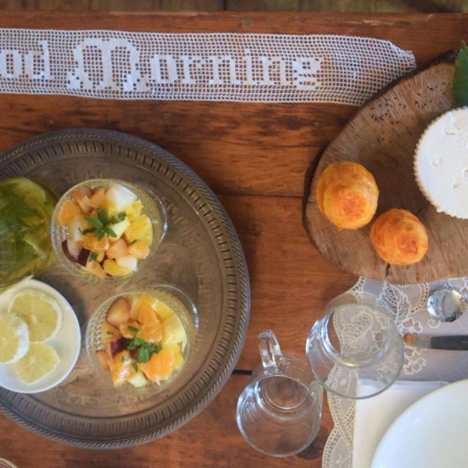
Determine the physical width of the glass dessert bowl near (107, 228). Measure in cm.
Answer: Around 10.7 cm
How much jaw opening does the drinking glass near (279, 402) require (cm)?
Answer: Around 9.1 cm
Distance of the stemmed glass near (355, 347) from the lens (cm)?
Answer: Around 89.3 cm
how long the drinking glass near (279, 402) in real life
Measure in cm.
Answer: Around 13.3 cm
